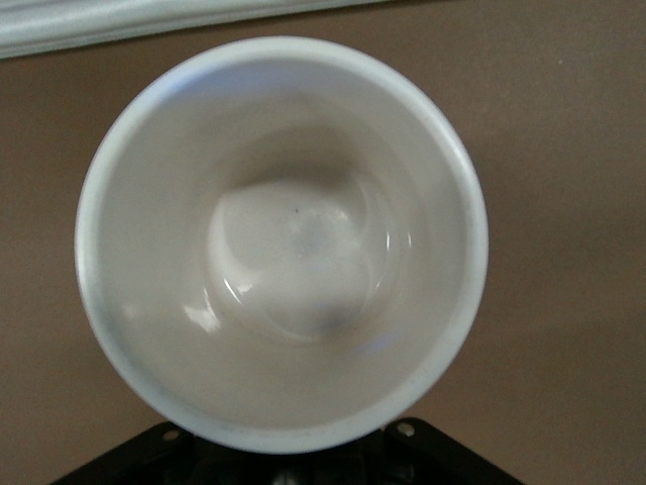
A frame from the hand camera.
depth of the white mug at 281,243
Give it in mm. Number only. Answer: 168
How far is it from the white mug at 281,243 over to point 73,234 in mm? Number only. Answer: 114
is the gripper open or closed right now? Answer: it's hard to tell, since the white cup hides part of the gripper.
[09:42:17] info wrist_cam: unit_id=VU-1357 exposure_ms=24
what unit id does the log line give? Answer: the unit id is VU-1357.
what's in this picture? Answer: a white cup seen from above on a brown surface, with black gripper parts at the bottom edge and something pale in the top left corner.
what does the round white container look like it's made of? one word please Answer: ceramic
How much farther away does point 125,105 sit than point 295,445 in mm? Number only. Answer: 110
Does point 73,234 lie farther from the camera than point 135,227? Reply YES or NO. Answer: YES
